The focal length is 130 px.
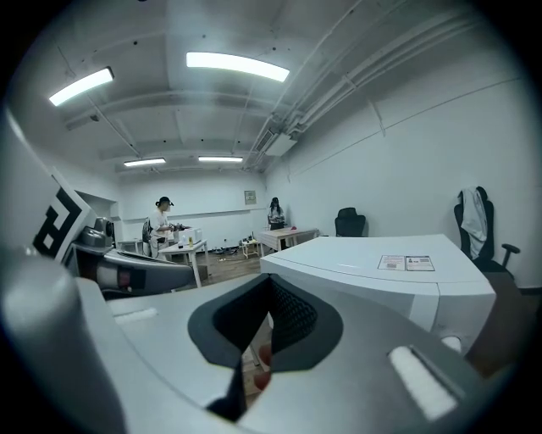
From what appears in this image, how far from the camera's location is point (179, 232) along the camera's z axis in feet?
6.160

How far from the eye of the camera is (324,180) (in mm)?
2486

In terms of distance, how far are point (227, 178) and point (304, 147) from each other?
3048 millimetres

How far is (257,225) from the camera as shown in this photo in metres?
5.042

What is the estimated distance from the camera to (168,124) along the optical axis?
2.173m

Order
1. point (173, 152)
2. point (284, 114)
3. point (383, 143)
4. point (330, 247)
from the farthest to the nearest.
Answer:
point (173, 152) > point (284, 114) > point (383, 143) > point (330, 247)

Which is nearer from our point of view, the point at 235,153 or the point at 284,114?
the point at 284,114

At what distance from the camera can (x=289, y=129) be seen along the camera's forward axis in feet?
7.983

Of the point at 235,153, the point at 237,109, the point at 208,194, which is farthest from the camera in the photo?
the point at 208,194

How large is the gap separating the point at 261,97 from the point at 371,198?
2731 millimetres

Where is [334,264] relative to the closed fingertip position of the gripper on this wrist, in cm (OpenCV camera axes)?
(12.9, 5.0, 11.6)

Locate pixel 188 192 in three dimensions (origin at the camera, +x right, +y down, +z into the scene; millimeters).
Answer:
(-2929, -665, 4046)

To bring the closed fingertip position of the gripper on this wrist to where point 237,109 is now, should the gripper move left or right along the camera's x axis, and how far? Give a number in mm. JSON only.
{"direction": "left", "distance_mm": 673}

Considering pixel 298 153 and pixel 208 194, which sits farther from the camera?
pixel 208 194

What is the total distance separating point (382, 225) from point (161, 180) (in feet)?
19.770

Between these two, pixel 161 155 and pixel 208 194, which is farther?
pixel 208 194

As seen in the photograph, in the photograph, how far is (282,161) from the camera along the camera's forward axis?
3943 mm

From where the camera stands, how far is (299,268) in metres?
0.238

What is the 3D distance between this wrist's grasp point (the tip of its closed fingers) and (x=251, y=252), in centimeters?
397.1

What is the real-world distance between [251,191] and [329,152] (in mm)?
3382

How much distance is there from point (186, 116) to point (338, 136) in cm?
318.4

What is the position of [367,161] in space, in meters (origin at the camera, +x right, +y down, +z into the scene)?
(1.472, -0.773, 1.635)

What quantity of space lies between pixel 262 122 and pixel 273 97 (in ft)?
2.502

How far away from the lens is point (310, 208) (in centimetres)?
296.3

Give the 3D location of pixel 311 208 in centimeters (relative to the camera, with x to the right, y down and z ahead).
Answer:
(93.1, -6.5, 293.3)

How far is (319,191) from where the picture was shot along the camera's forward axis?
2.653 metres

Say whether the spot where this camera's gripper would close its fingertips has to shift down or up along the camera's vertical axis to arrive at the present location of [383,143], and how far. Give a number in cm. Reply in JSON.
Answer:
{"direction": "up", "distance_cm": 101.8}
